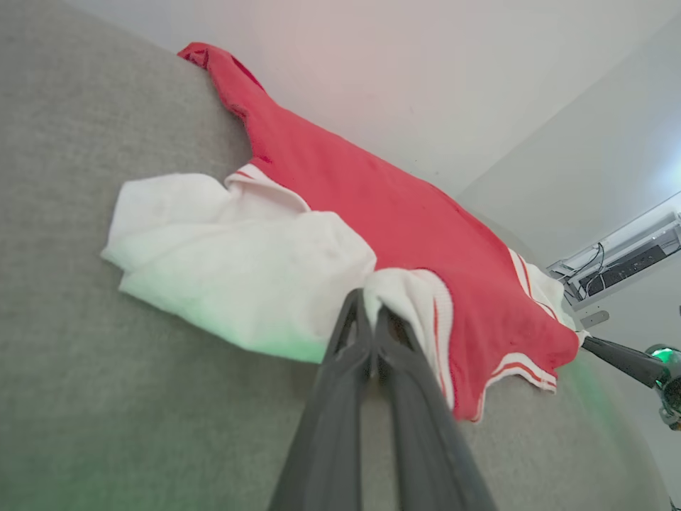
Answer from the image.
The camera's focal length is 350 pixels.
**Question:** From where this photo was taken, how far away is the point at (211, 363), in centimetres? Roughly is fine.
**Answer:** 13 cm.

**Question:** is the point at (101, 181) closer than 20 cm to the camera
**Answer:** Yes.

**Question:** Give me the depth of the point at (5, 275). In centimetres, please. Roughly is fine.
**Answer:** 11 cm, roughly.

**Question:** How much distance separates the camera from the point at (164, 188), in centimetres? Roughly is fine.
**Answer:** Its depth is about 16 cm.

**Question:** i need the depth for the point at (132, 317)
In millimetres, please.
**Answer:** Maybe 127 mm.

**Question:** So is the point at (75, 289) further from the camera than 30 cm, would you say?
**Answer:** No.

